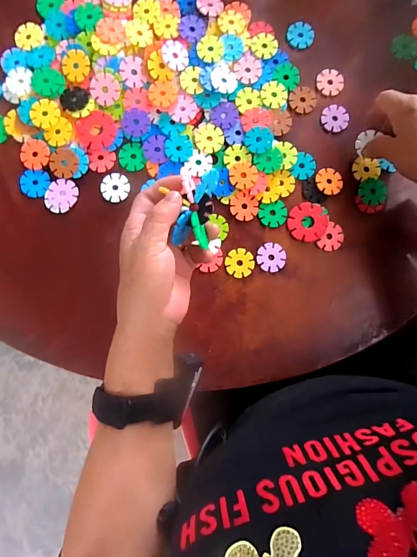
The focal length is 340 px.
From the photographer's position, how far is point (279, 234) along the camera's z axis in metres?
0.382

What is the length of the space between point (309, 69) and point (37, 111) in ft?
1.025

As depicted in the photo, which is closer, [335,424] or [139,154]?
[335,424]

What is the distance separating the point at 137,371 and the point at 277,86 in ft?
1.135

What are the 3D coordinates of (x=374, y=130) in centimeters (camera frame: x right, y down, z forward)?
(17.8, -15.9, 36.9)

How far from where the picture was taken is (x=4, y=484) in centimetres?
83.4

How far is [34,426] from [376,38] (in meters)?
1.041

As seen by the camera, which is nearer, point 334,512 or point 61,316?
point 334,512

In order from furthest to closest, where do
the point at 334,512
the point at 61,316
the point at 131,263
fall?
the point at 61,316
the point at 131,263
the point at 334,512

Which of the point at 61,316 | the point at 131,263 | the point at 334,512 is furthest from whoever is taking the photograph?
the point at 61,316

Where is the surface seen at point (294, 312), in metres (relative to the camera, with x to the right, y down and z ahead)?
(0.094, 0.038, 0.375)

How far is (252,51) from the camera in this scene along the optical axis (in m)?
0.394

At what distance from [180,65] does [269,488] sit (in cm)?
41.2

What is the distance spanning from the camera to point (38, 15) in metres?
0.383

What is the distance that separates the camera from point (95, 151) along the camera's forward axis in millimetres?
373

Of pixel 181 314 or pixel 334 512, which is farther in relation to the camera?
pixel 181 314

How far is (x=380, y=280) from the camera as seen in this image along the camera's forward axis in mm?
384

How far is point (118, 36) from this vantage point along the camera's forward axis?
1.229 feet

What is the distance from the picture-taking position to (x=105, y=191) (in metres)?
0.373

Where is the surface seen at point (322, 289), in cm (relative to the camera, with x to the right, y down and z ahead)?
(12.6, 1.2, 37.9)

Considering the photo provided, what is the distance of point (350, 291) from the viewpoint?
1.254 feet

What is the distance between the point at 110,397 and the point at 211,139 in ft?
0.940

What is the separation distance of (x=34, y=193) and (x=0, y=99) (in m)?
0.113
